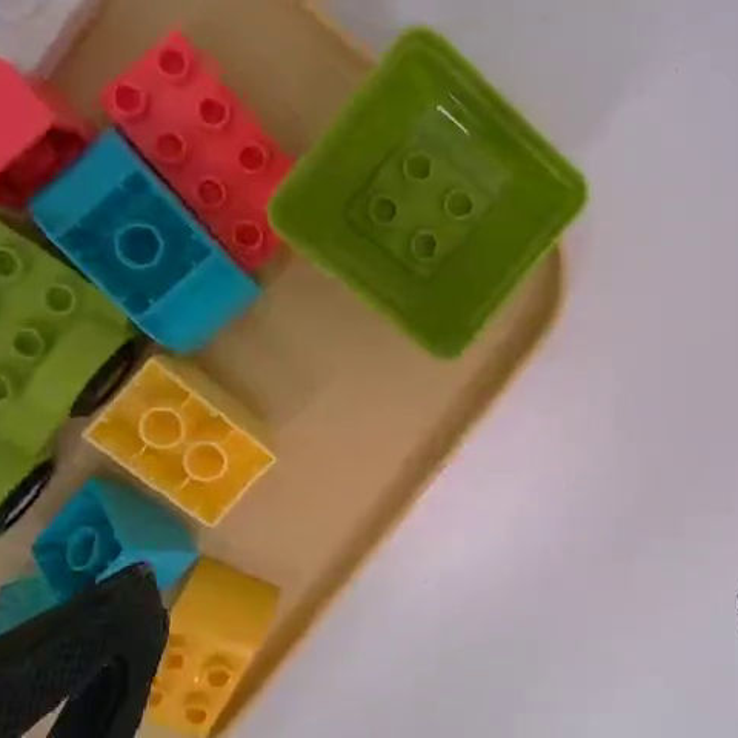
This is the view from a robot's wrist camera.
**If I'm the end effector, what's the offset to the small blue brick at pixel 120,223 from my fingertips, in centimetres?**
Left: 9.6 centimeters / up: 3.6 centimeters / forward: 10.3 centimeters.

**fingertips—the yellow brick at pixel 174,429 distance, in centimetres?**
12.6 centimeters.

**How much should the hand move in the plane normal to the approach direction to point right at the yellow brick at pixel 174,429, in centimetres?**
Left: 8.7 centimeters / down: 2.4 centimeters.

